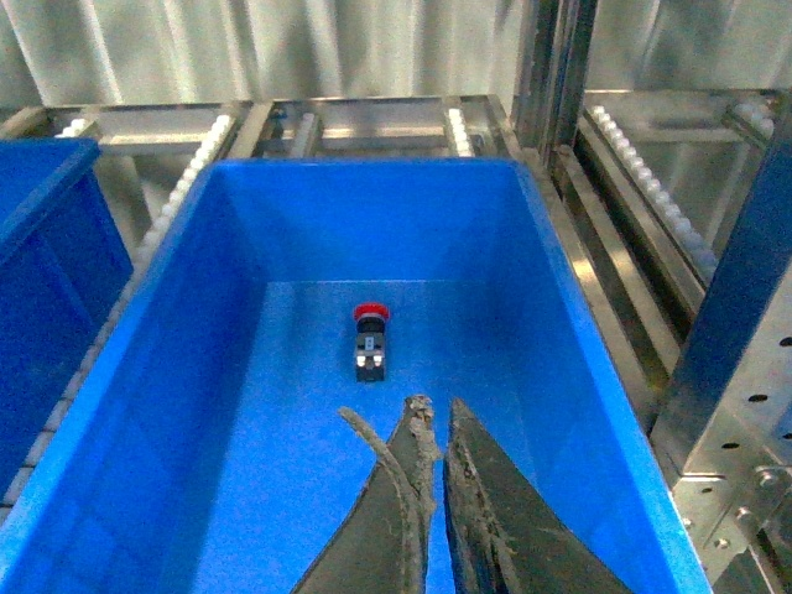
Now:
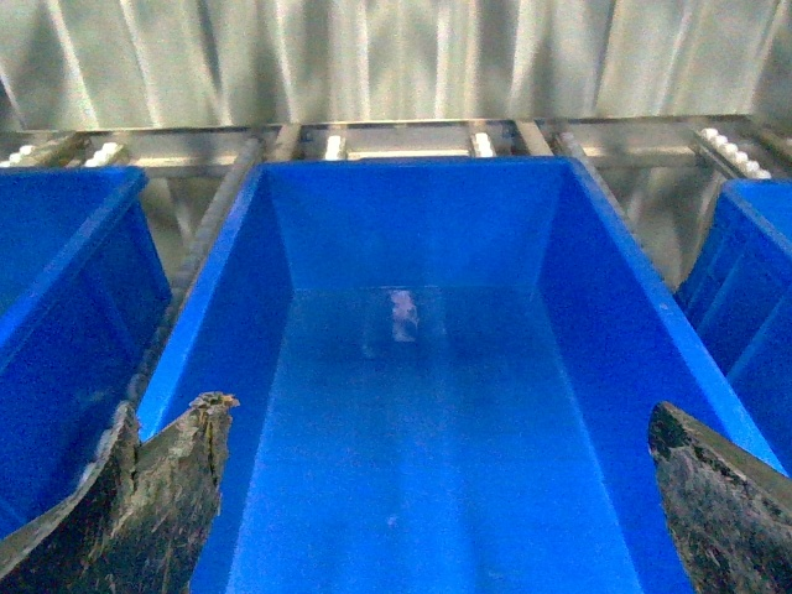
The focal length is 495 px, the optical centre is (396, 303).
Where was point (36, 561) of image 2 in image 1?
on the gripper
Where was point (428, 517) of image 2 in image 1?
hidden
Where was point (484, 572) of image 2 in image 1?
out of view
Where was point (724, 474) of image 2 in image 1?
on the gripper
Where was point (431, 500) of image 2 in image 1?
hidden
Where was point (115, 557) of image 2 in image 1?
on the gripper
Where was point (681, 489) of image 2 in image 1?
on the gripper
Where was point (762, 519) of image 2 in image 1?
on the gripper
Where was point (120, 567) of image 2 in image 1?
on the gripper
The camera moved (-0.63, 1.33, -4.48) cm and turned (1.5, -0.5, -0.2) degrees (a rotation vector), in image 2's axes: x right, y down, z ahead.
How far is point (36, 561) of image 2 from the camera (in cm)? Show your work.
Match in image 1: it moves with the camera, so can't triangulate
Depth by eye ≈ 5.9 cm
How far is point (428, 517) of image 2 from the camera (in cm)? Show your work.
Match in image 1: hidden, so can't triangulate
Depth by eye ≈ 41.6 cm
